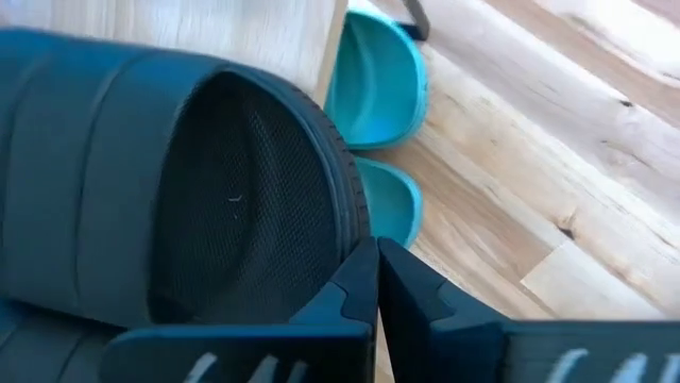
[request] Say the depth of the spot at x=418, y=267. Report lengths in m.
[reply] 0.082 m.
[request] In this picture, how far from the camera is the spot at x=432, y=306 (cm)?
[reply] 6.3 cm.
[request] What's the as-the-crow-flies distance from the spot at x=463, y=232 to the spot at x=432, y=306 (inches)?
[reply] 8.2 in.
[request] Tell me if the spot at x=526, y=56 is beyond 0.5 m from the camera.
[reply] No.
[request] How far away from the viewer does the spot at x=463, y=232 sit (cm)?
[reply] 25.9 cm.
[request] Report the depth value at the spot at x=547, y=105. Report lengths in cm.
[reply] 23.3 cm.
